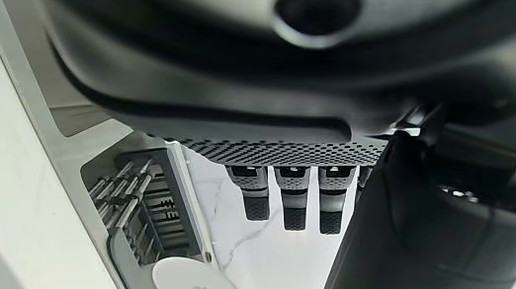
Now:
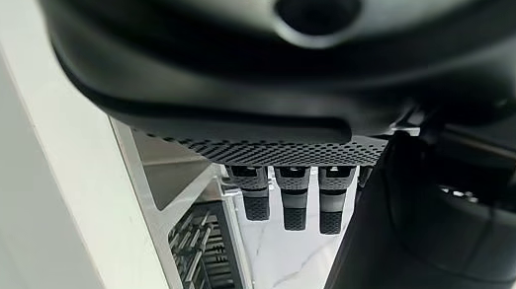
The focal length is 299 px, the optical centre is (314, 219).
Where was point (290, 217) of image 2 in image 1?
on the gripper
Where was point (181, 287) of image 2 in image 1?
[107, 233]
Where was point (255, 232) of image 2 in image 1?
[211, 190]
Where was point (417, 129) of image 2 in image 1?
on the gripper
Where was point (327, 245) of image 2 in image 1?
hidden
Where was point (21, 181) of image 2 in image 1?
out of view
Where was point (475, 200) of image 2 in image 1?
on the gripper
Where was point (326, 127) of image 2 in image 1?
on the gripper
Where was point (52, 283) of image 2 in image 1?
out of view
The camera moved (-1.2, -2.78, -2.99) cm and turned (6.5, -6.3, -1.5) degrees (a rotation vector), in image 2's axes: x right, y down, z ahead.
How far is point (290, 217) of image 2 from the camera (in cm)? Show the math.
Match in image 1: it moves with the camera, so can't triangulate
Depth ~ 19.3 cm
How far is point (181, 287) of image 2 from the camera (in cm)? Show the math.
Match in image 1: (107, 233)
Lens distortion: small
Without the rotation = (107, 233) rotated by (-6.5, 6.3, 1.5) degrees = (150, 261)
Shift in x = 150 - 181 = -31 px
Pixels from centre = 150 - 314 = -164 px
Depth = (focal length * move right - pixels from centre * move ahead) / shift = (299 * (-1.2) - (-164) * (-2.99)) / (-31) = (-358.8 - 490.36) / (-31) = -849.16 / (-31) = 27.4 cm
